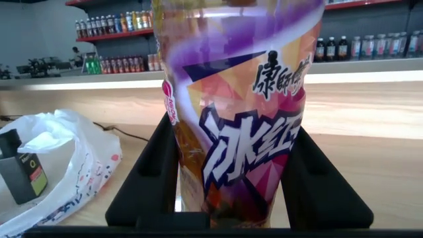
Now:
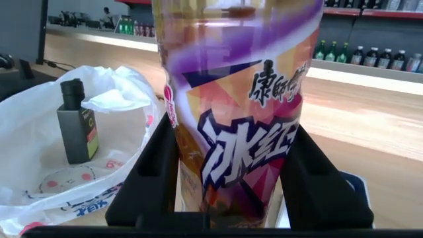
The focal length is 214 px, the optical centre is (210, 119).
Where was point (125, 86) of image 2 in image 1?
[55, 127]
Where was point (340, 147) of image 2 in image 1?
hidden
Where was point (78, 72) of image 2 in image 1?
[20, 122]
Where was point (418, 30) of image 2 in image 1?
[349, 17]
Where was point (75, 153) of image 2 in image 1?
[20, 193]
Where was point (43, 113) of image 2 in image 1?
out of view
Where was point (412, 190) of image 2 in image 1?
hidden
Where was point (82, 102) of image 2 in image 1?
[19, 148]
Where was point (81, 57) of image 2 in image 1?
[39, 105]
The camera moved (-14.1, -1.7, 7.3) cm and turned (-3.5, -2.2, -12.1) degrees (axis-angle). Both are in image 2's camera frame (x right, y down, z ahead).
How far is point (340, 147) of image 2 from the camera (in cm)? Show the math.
In image 1: hidden, so can't triangulate
Depth ≈ 49.8 cm
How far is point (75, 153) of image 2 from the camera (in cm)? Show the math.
In image 1: (20, 193)
Lens distortion: small
Without the rotation = (20, 193) rotated by (3.5, 2.2, 12.1) degrees = (27, 138)
Disparity in x = 27 - 75 = -48 px
Pixels from centre = 27 - 210 = -183 px
Depth = (focal length · move right - pixels from centre · move ahead) / disparity = (214 · (-14.1) - (-183) · 7.3) / (-48) = (-3017.4 - (-1335.9)) / (-48) = -1681.5 / (-48) = 35.0 cm
